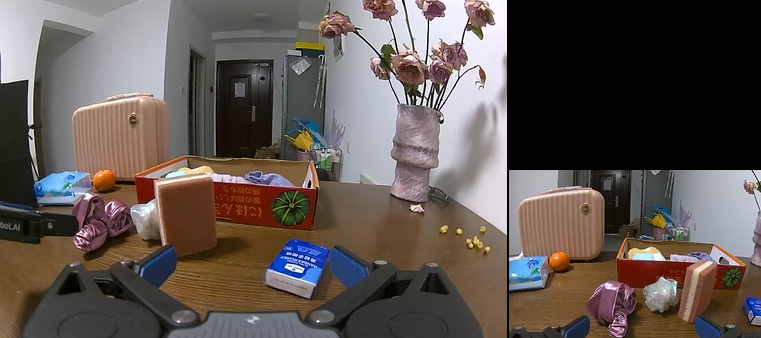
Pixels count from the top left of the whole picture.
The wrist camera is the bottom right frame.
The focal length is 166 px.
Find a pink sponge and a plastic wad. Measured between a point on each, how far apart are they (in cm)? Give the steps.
Pink sponge: at (696, 291), depth: about 25.3 cm
Plastic wad: at (660, 294), depth: about 27.9 cm
Gap in the image plane: about 5.6 cm
Depth gap = 27.9 - 25.3 = 2.6 cm
Total distance = sqrt(gap in the image plane^2 + depth gap^2) = sqrt(5.6^2 + 2.6^2) = 6.2 cm
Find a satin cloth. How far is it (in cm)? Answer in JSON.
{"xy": [613, 305], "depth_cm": 23.5}
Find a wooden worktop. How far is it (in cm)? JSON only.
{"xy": [533, 305], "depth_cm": 29.5}
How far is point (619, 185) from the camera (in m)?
4.16
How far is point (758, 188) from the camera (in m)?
0.44
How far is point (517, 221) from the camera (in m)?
2.22
